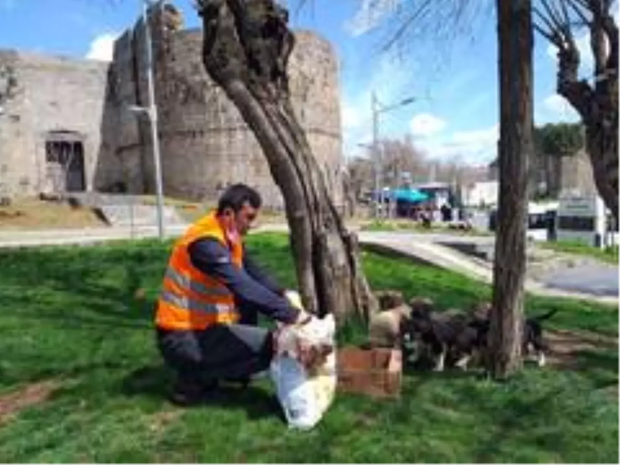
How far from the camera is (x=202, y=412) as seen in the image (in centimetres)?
563

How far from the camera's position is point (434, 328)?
682 cm

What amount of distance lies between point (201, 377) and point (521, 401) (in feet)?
6.60

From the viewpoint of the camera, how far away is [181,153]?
160 feet

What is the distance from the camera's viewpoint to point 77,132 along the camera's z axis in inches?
2074

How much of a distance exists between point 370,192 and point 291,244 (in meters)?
64.1

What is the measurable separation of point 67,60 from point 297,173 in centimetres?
4769

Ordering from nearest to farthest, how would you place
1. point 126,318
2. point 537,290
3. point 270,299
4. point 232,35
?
point 270,299 → point 232,35 → point 126,318 → point 537,290

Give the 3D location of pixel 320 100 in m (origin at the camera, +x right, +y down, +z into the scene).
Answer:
(0.57, -7.14, 51.16)

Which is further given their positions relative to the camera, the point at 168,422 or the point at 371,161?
the point at 371,161

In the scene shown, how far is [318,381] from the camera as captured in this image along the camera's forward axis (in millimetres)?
5406

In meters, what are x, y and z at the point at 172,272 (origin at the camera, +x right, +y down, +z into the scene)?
(-0.82, 0.24, 5.66)

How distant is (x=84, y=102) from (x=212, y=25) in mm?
46665

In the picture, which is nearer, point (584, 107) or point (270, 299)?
point (270, 299)

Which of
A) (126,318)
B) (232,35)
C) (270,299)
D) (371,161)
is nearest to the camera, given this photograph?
(270,299)

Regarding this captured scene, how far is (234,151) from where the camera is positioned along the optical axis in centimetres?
4816

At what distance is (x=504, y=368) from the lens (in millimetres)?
6508

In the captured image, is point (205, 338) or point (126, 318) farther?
point (126, 318)

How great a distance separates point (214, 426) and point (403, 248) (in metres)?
19.0

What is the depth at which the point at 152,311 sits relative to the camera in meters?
9.98

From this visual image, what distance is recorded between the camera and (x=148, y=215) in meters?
39.7

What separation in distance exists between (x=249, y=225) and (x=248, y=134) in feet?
143

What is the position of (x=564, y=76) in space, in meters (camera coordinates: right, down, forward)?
(3.63, -2.23, 13.50)
